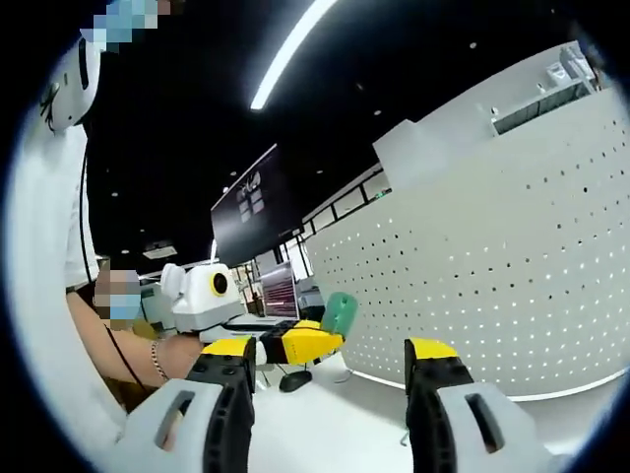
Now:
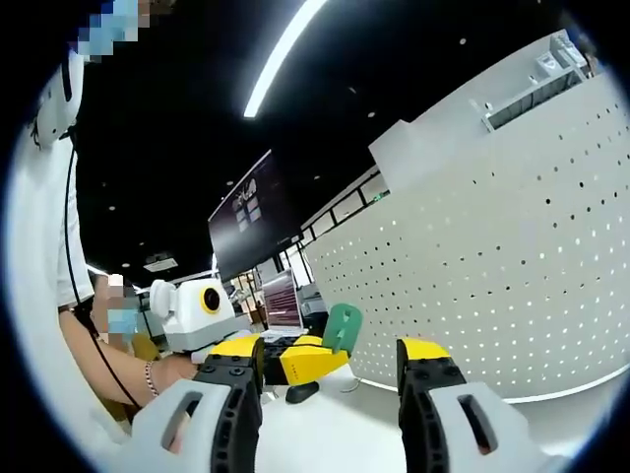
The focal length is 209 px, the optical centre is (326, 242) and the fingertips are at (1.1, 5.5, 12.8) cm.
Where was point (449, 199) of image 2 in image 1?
[451, 198]
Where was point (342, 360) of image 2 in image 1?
[337, 343]
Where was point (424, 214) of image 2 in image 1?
[425, 212]
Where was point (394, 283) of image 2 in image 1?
[389, 278]
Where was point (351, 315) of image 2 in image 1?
[347, 303]
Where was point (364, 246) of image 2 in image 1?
[363, 242]
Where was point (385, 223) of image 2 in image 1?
[385, 219]
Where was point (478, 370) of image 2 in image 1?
[478, 366]
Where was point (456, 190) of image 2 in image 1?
[458, 190]
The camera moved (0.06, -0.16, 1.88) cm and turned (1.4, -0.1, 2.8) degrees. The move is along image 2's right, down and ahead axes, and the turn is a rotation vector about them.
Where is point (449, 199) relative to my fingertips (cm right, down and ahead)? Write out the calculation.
Match in image 1: (451, 198)
Lens distortion: too large to triangulate
Depth by eye: about 21.5 cm
Right of the camera: about 14.6 cm
Down from the camera: about -5.1 cm
From the fingertips = (right, down, depth) - fingertips = (14.6, -5.1, 21.5) - (1.1, 5.5, 12.8) = (13.5, -10.6, 8.7) cm
Between the fingers? no
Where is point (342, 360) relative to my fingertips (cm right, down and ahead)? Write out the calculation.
Match in image 1: (337, 343)
Lens distortion: too large to triangulate
Depth by eye: about 13.5 cm
Right of the camera: about 1.1 cm
Down from the camera: about 8.6 cm
From the fingertips = (right, down, depth) - fingertips = (1.1, 8.6, 13.5) - (1.1, 5.5, 12.8) = (0.0, 3.1, 0.7) cm
Between the fingers? no
